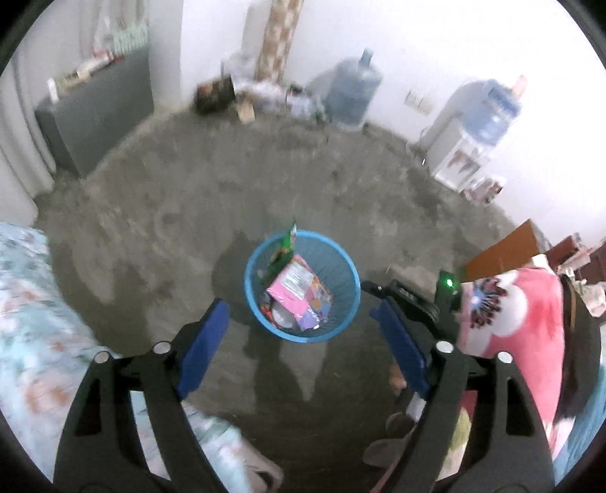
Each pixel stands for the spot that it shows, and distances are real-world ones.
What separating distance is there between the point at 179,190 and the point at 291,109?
0.753 metres

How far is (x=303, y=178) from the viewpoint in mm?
933

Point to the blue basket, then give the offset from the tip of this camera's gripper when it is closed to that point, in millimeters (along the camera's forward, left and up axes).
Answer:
(302,301), offset (308, 4, -79)

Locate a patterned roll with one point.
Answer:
[278,38]

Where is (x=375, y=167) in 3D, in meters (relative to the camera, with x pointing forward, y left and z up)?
(1.103, -0.359, 0.378)

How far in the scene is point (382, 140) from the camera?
127.0 centimetres

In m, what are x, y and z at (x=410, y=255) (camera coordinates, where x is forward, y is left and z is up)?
(0.877, -0.432, -0.056)

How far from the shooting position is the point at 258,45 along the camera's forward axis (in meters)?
1.070

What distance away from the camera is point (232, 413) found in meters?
0.473

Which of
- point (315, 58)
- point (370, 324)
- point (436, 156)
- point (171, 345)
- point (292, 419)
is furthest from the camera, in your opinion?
point (436, 156)

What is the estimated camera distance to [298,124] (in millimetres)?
1128

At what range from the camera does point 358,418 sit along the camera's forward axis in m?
0.534

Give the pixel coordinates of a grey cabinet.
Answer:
[99, 110]

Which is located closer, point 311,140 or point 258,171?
point 258,171

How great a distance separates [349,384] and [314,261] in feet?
1.260

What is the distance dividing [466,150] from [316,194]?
0.933m

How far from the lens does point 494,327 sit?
12.89 inches

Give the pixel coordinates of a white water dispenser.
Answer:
[470,140]

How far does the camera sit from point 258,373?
0.550m

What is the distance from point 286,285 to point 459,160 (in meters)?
1.269

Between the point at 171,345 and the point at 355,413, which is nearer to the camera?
the point at 171,345

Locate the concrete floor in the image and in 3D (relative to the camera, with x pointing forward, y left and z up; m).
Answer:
(227, 197), at (0.798, 0.277, 0.158)
